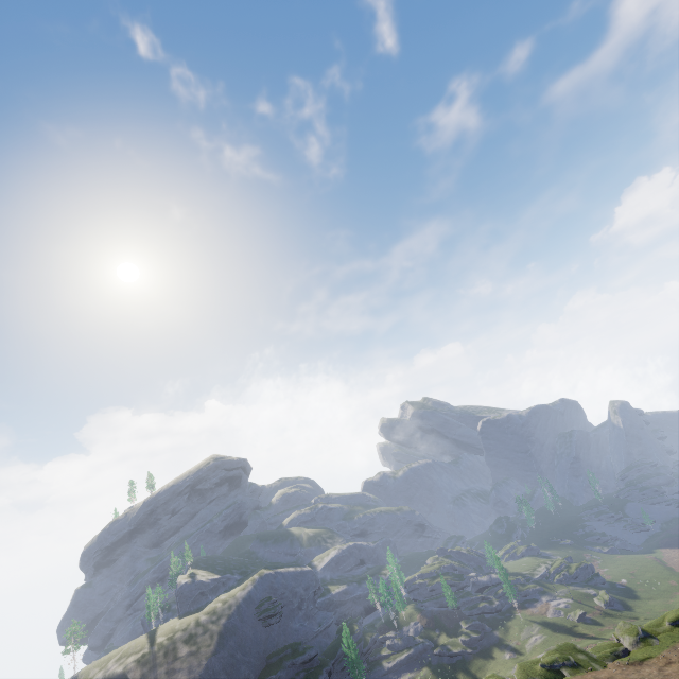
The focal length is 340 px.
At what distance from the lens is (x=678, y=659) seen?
40.8 metres

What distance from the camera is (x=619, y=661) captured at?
42531 mm

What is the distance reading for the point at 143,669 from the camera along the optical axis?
75.2m

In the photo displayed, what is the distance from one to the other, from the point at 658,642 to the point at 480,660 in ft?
166

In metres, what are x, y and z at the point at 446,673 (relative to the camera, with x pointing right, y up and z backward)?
(24.87, -77.83, -79.19)

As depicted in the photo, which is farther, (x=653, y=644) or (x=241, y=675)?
(x=241, y=675)

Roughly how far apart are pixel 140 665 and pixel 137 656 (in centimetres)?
298

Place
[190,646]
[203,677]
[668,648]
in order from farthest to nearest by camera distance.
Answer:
[190,646]
[203,677]
[668,648]

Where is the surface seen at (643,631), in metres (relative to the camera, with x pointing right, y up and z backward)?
(41.58, -39.98, -46.44)

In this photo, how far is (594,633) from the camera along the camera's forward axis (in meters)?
75.8

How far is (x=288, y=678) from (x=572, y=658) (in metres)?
64.2

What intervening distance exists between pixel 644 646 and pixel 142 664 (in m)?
95.7

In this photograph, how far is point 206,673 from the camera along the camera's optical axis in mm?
74688

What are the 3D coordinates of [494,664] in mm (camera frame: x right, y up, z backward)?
(35280, -73811, -77062)

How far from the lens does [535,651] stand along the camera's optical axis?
75062mm

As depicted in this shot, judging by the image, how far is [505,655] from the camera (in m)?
78.1

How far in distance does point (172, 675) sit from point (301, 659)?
92.2ft

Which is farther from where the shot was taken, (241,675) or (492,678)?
(241,675)

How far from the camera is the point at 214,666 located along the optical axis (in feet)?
250

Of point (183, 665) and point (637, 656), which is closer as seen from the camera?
point (637, 656)

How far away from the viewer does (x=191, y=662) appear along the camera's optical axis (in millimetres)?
76250

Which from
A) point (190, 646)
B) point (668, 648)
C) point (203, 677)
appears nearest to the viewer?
point (668, 648)

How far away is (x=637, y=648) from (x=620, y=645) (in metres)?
2.19
